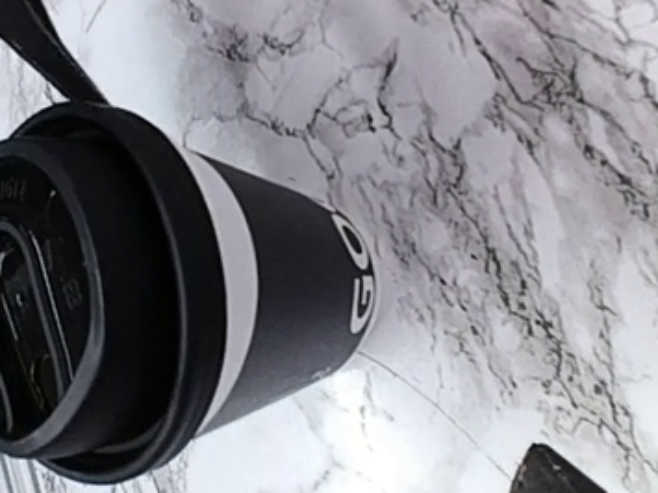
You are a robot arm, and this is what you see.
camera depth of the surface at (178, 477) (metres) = 0.26
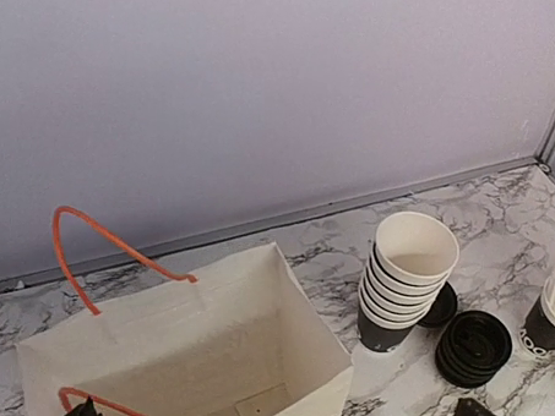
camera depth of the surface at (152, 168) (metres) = 0.56
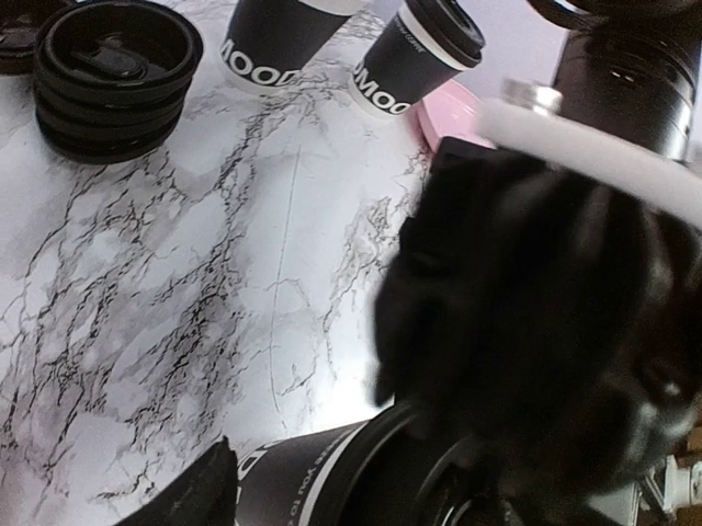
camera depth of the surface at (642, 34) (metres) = 0.08
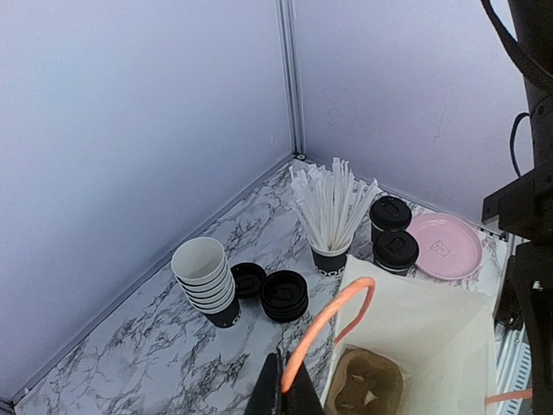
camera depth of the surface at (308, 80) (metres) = 0.82
